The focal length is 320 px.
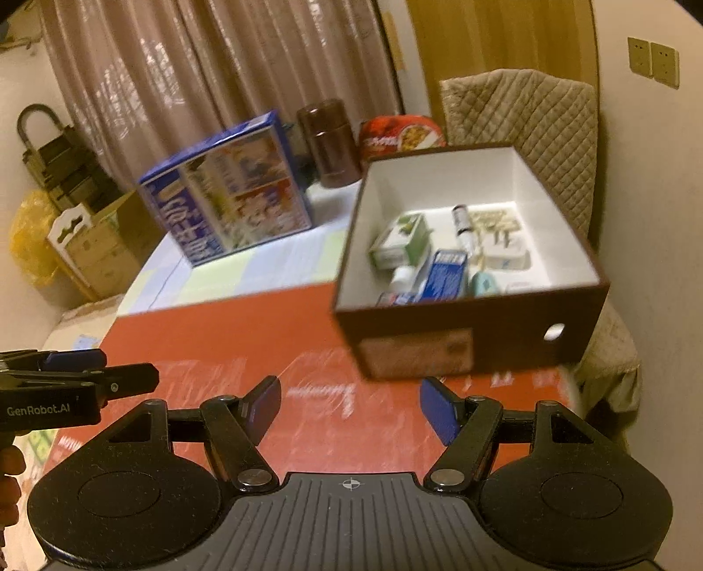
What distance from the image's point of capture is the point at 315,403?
1.153ft

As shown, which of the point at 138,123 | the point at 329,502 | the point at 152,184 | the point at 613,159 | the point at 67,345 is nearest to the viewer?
the point at 329,502

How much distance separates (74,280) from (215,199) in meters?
1.29

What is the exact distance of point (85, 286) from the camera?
1.25 metres

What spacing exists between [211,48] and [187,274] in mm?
1275

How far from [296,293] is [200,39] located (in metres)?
1.47

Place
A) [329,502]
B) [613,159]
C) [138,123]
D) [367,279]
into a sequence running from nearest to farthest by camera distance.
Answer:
[329,502] → [367,279] → [613,159] → [138,123]

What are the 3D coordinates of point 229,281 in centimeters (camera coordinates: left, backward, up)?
(21.8, -56.5, 4.1)

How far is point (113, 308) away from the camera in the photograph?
1179 millimetres

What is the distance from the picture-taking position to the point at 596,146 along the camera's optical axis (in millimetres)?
600

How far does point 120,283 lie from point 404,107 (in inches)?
61.15

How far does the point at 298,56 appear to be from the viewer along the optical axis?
1.19 meters

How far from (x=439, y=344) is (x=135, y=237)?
1.40 m

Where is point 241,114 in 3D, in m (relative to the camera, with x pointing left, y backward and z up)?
(0.535, -1.365, 0.932)

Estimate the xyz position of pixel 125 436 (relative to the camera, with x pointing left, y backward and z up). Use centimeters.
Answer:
(5.8, -6.5, -3.4)

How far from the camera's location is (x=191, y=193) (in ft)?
1.71

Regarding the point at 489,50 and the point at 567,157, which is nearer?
the point at 489,50

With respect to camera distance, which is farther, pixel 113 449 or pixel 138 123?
pixel 138 123

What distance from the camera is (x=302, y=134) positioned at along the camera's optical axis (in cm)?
66.6

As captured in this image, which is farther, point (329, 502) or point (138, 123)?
point (138, 123)

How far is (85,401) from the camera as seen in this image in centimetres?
12.8

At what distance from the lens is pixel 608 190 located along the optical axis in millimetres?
684

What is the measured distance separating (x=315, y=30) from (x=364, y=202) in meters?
1.28
